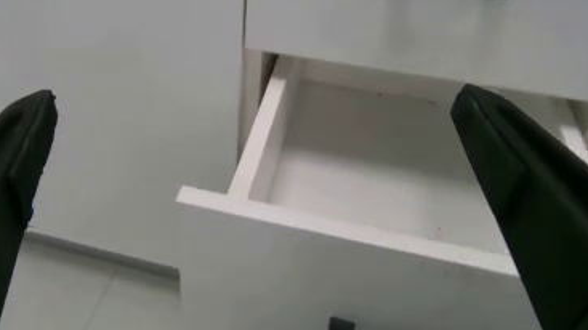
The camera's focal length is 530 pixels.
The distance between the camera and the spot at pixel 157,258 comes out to 802 mm.
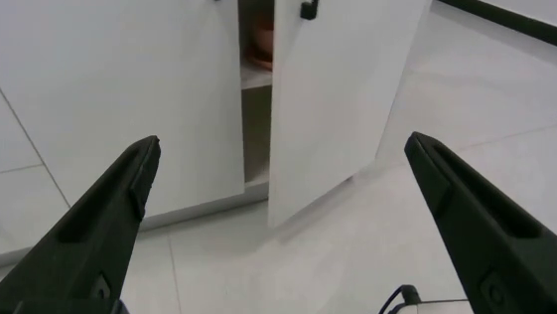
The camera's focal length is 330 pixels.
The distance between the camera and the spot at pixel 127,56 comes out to 503 mm.
